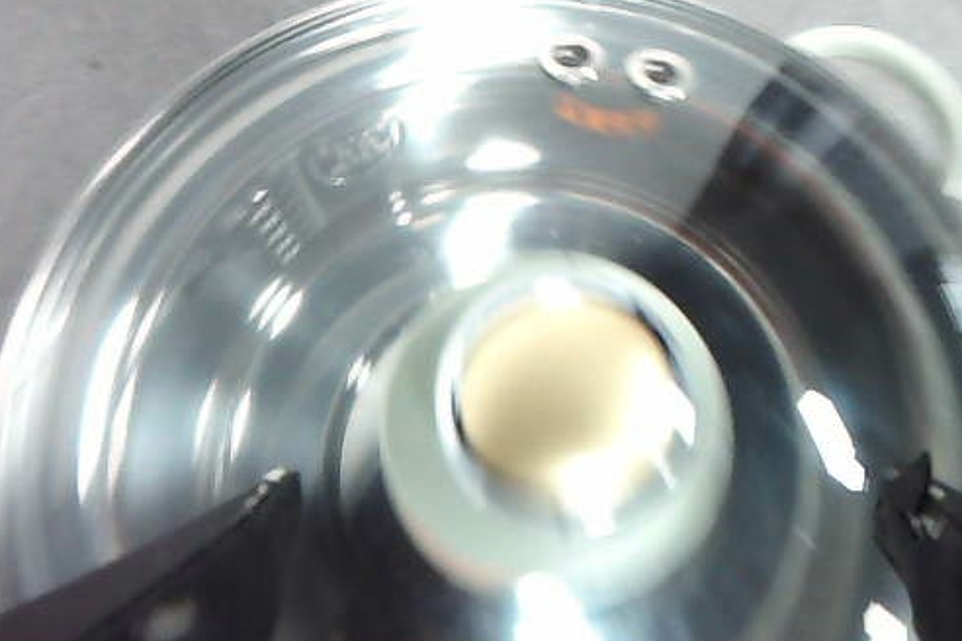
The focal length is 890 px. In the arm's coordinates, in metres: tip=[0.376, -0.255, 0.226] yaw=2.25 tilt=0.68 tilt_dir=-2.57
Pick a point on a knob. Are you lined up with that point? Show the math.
Knob: pixel (571, 407)
Where the gripper would land if lowered vertically: (578, 521)
Offset right in the picture ≈ -0.003 m
Offset up in the picture ≈ 0.019 m
Picture right, in the arm's axes = (cos(yaw), sin(yaw)) = (cos(2.25), sin(2.25)) = (-0.628, 0.778)
Picture up, in the arm's axes = (-sin(yaw), cos(yaw)) = (-0.778, -0.628)
Move = offset right * picture right + offset up * picture up = -0.003 * (-0.628, 0.778) + 0.019 * (-0.778, -0.628) = (-0.013, -0.014) m
Goal = tip + move = (0.376, -0.255) + (-0.013, -0.014) = (0.363, -0.269) m
Length of the move = sqrt((-0.013)^2 + (-0.014)^2) = 0.019 m
Lined up (within 0.02 m)? 0.019 < 0.02, so yes
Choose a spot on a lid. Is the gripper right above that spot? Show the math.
Lid: pixel (345, 200)
Where the gripper would land if lowered vertically: (578, 521)
Offset right in the picture ≈ -0.065 m
Offset up in the picture ≈ 0.098 m
Picture right, in the arm's axes = (cos(yaw), sin(yaw)) = (cos(2.25), sin(2.25)) = (-0.628, 0.778)
Picture up, in the arm's axes = (-sin(yaw), cos(yaw)) = (-0.778, -0.628)
Move = offset right * picture right + offset up * picture up = -0.065 * (-0.628, 0.778) + 0.098 * (-0.778, -0.628) = (-0.035, -0.112) m
Goal = tip + move = (0.376, -0.255) + (-0.035, -0.112) = (0.341, -0.367) m
Length of the move = sqrt((-0.035)^2 + (-0.112)^2) = 0.117 m
Lined up (within 0.02 m)? 0.117 >= 0.02, so no
